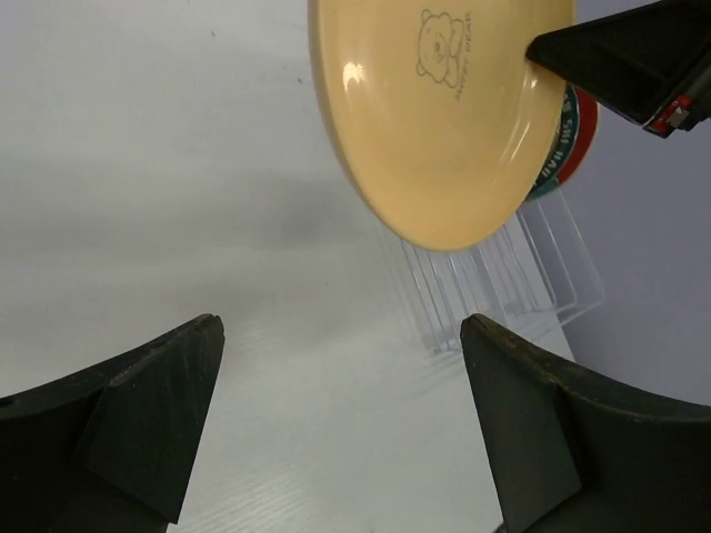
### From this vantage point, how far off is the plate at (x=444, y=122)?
23.4 cm

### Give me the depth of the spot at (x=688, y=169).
67.4 cm

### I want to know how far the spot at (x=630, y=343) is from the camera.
74.5 cm

